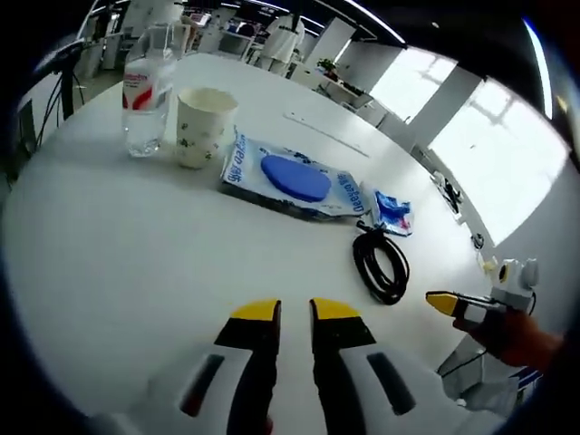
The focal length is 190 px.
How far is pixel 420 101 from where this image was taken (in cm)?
243.5

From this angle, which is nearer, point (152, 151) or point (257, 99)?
point (152, 151)

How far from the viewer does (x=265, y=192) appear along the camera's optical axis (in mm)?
214

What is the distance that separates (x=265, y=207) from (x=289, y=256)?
6.3cm

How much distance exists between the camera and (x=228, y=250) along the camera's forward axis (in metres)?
0.16

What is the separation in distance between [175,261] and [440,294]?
315 mm

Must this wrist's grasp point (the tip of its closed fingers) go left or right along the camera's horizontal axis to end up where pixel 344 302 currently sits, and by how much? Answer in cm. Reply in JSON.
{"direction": "right", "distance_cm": 5.5}

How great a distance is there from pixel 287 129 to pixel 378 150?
0.44m

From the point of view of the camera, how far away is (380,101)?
10.957ft

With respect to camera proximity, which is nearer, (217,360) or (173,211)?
(217,360)

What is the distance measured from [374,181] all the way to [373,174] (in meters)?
0.04

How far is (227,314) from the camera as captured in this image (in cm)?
12.9

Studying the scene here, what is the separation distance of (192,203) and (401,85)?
4.39 meters

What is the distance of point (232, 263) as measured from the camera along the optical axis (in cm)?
15.8

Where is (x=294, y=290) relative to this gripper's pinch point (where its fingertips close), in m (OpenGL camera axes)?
(0.001, -0.019, -0.047)

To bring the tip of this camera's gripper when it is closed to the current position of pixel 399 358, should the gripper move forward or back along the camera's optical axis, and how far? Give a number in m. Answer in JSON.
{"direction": "back", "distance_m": 0.080}

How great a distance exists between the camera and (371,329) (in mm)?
179

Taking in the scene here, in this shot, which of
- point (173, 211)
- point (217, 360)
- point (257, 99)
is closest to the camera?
point (217, 360)

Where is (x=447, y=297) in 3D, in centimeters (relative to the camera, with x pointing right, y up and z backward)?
(20.2, -10.9, -17.9)

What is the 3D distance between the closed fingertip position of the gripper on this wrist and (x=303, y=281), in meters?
0.06

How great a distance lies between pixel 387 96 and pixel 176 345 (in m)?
4.53

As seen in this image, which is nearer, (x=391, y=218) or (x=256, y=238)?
(x=256, y=238)

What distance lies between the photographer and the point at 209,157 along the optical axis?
19.4cm

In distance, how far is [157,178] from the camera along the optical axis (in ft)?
0.54

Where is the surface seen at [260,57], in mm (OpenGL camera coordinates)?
(-497, 2225, -1966)

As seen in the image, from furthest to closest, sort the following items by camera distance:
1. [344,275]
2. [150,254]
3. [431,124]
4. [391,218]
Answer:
[431,124]
[391,218]
[344,275]
[150,254]

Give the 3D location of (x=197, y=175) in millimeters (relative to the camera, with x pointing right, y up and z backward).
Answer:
(-113, 47, -194)
